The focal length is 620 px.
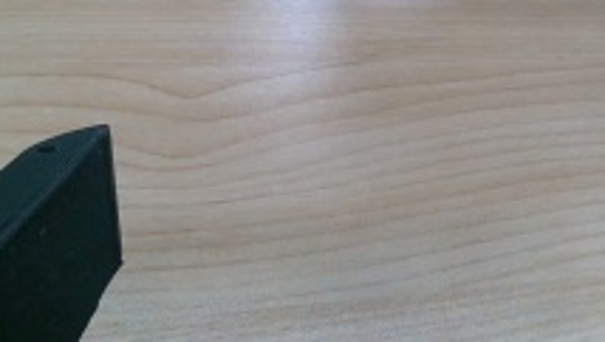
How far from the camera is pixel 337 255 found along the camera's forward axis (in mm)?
150

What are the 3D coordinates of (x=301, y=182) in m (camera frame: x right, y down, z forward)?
(0.000, 0.003, 0.164)

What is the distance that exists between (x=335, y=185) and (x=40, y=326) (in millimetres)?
99

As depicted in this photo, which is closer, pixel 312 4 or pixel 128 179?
pixel 128 179

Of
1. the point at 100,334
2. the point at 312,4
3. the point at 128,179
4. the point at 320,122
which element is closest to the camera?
the point at 100,334

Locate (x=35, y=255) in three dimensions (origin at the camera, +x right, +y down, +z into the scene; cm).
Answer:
(-3.1, 1.0, 7.3)

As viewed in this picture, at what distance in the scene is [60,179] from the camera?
79mm

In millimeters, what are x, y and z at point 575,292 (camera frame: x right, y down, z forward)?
(65, 29, 148)

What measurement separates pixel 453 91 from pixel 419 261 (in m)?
0.068

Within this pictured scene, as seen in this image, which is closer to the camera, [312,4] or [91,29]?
[91,29]

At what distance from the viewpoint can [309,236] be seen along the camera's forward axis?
0.153 metres

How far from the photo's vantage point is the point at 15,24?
202mm

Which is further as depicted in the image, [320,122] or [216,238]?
[320,122]

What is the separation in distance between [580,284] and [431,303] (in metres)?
0.039

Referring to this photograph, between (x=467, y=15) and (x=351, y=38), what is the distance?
50 millimetres

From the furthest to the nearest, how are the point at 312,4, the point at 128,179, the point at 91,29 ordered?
the point at 312,4
the point at 91,29
the point at 128,179

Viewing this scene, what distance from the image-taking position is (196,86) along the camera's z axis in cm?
18.8

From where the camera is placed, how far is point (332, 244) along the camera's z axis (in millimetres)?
152

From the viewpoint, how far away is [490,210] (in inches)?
6.41

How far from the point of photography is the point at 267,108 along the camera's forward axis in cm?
18.3

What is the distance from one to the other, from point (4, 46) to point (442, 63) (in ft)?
0.467

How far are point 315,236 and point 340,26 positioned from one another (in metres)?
0.092

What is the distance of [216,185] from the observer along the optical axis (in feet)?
0.531
